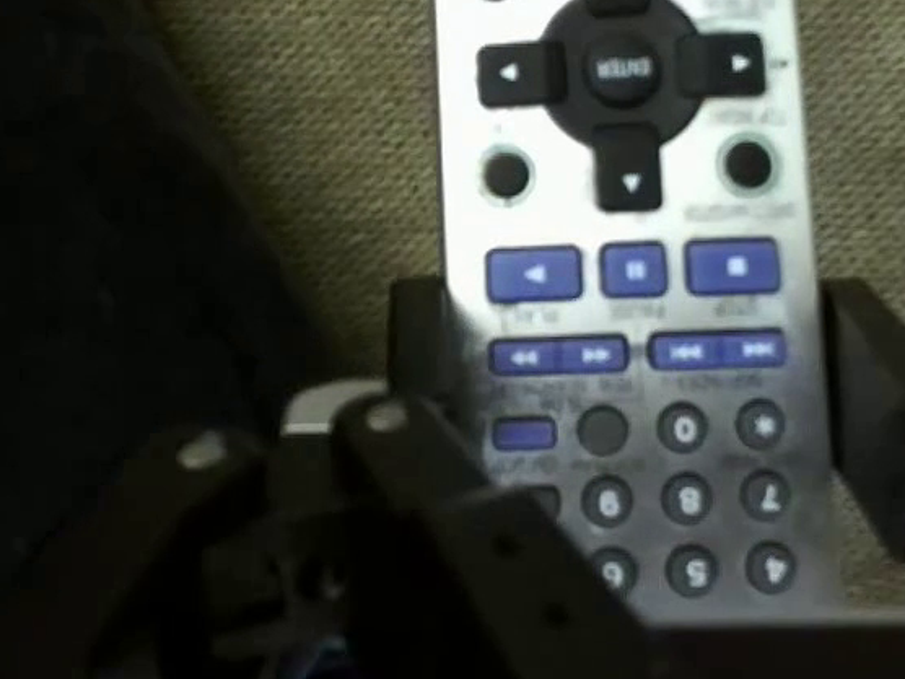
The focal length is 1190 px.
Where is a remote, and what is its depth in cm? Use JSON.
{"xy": [624, 155], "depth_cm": 16.8}
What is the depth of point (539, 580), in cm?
9.1
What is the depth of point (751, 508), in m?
0.162
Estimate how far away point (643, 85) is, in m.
0.169
